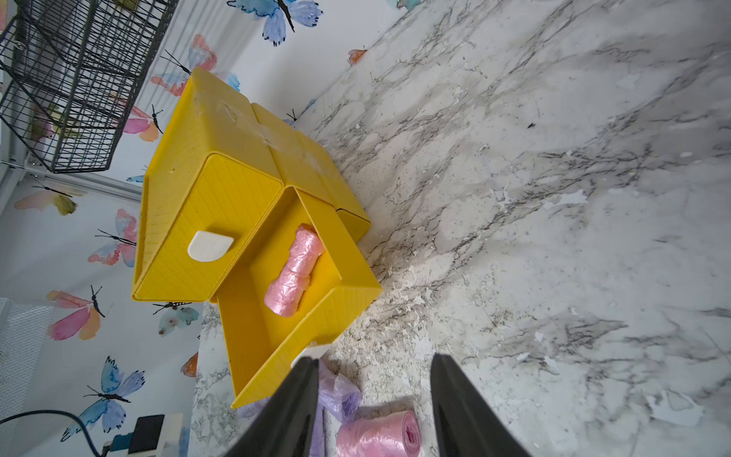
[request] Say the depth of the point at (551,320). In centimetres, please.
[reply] It's 22.5 centimeters away.
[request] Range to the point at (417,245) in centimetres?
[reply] That's 32.5 centimeters.
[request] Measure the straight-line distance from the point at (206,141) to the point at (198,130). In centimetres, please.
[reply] Estimated: 3.7 centimeters.
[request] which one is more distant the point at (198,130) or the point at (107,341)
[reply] the point at (107,341)
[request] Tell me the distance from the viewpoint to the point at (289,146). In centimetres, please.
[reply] About 34.2 centimeters from the camera.
